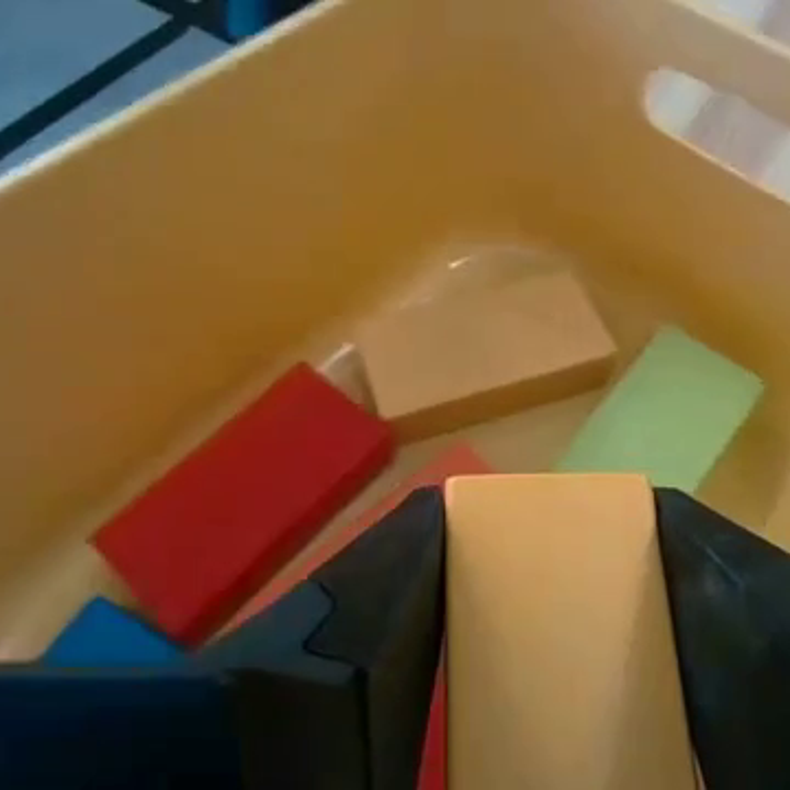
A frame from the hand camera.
(1) How far apart, point to point, are the yellow bin @ (418, 150) and the tan block @ (479, 354)? (in inches)
Solution: My estimate is 2.0in.
(2) How long does the tan block @ (479, 354) measure from end to end? (in inches)
Solution: Looks like 2.3in.
